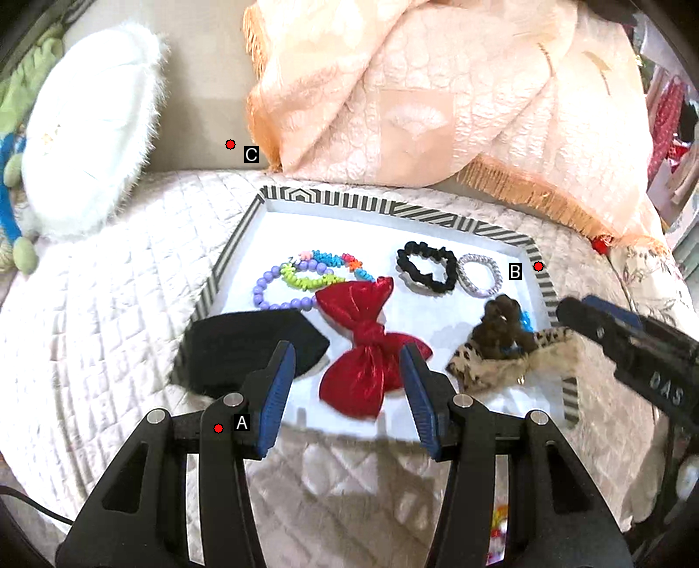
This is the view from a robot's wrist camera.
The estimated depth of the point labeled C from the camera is 36.8 cm.
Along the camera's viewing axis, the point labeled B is 25.2 cm out.
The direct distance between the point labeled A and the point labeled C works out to 43.7 cm.
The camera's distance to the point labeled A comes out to 6.2 cm.
